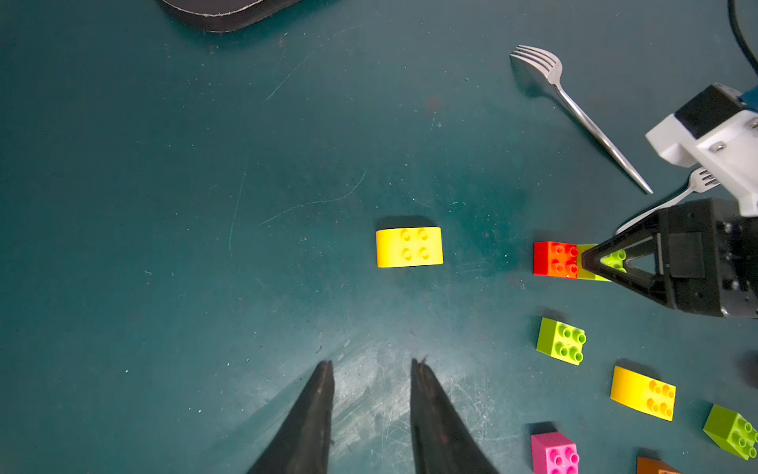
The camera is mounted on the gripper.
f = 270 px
On a centred gripper, which side is a bumper pad against the fork at 535,56 least needed, right or left?
left
If the yellow square brick at 406,247 and the lime green square studded brick at 561,339 were packed in a box in reverse order from how the photo shows them, which side would the yellow square brick at 406,247 be on, left or right?
right
With the origin at the yellow square brick at 406,247 and x increasing to the right in the image, is the lime green square studded brick at 561,339's x coordinate negative or positive?
positive
If a waterline drawn on the image rose steadily from its bottom edge, which of the lime green square studded brick at 561,339 or the yellow square brick at 406,247 would it reach first?
the lime green square studded brick
